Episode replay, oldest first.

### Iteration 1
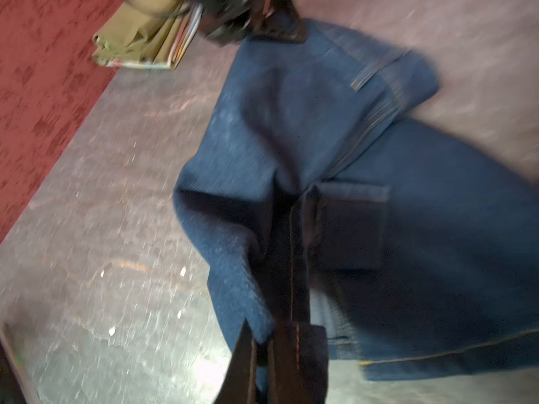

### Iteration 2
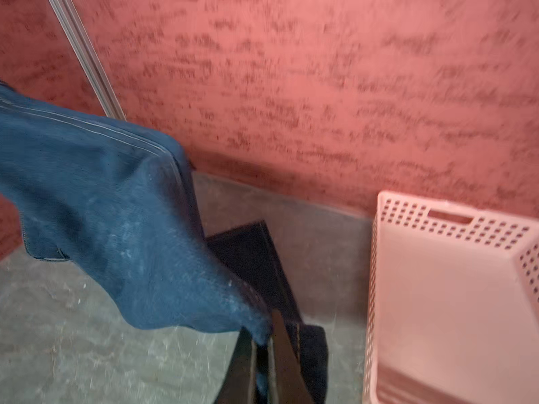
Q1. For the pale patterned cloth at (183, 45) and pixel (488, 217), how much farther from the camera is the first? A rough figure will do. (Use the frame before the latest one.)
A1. Around 270 millimetres.

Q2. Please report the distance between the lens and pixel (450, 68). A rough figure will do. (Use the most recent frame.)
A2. Around 328 millimetres.

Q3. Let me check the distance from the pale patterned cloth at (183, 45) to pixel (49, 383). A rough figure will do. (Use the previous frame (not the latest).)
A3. Around 555 millimetres.

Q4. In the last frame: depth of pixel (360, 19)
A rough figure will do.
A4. Around 327 millimetres.

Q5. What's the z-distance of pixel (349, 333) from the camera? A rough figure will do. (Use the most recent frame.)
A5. Around 369 millimetres.

